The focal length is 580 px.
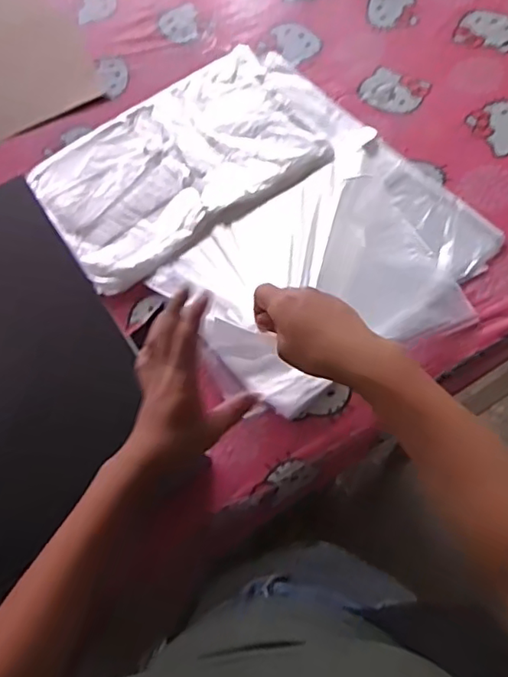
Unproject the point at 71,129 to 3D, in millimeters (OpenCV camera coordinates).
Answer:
(-236, -271, 755)

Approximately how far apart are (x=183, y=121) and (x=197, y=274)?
21.9 cm

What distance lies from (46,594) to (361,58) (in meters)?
0.708

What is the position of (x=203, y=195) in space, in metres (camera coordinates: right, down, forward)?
(-0.058, -0.163, 0.664)

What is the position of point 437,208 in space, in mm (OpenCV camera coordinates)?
(207, -146, 648)

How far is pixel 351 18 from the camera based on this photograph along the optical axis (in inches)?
31.00

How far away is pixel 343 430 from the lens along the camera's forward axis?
22.09 inches

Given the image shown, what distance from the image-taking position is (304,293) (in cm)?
46.2

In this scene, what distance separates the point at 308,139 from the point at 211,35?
0.790ft

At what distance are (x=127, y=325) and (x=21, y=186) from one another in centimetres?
20.5

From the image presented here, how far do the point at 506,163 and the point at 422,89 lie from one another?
0.148m

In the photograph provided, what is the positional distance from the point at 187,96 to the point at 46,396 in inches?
16.31

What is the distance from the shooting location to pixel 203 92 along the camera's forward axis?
2.434ft

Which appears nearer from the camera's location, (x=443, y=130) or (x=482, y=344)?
(x=482, y=344)

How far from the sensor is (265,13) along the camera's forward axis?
2.645 ft

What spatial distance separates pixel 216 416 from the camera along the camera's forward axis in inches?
18.36

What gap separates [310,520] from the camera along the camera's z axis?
44.91 inches

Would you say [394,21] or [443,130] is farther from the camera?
[394,21]

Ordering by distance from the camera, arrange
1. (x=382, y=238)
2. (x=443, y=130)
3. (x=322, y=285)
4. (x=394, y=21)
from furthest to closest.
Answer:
(x=394, y=21) → (x=443, y=130) → (x=382, y=238) → (x=322, y=285)

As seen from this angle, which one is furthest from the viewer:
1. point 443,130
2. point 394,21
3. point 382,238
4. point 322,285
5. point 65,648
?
point 394,21

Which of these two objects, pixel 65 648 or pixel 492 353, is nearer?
pixel 65 648

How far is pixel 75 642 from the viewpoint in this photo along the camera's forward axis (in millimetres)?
413

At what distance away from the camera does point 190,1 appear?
0.835 metres
